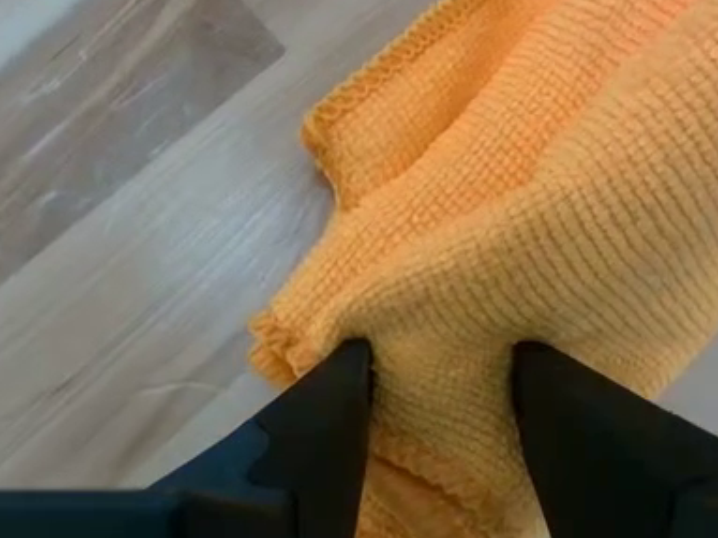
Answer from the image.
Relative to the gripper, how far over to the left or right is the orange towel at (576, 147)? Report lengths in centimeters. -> My estimate is 2.0 centimeters right.
